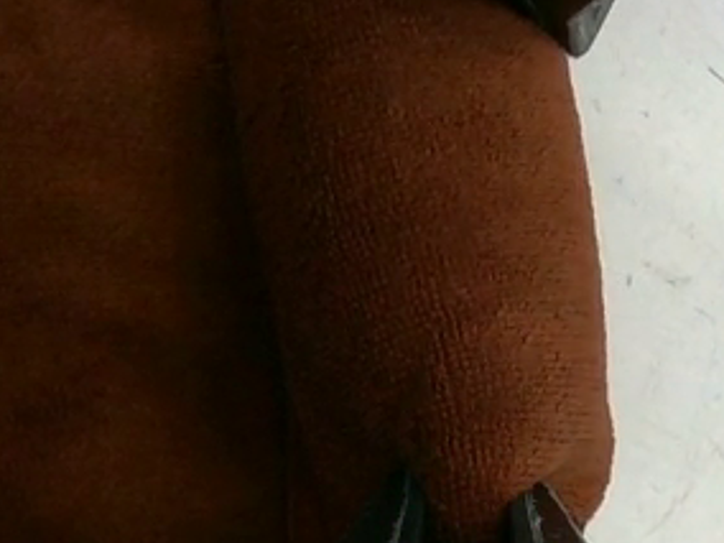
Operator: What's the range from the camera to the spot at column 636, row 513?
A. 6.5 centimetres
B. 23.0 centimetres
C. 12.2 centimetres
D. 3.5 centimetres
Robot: B. 23.0 centimetres
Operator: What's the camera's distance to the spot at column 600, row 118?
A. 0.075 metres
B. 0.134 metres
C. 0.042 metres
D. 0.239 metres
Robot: D. 0.239 metres
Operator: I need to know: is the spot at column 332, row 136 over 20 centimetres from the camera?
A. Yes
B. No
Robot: B. No
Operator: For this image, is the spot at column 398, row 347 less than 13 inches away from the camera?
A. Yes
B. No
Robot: A. Yes
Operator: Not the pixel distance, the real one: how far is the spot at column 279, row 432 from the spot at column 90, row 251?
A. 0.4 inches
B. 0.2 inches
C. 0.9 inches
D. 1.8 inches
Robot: D. 1.8 inches
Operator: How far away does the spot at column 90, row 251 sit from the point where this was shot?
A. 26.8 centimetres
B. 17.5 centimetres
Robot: B. 17.5 centimetres
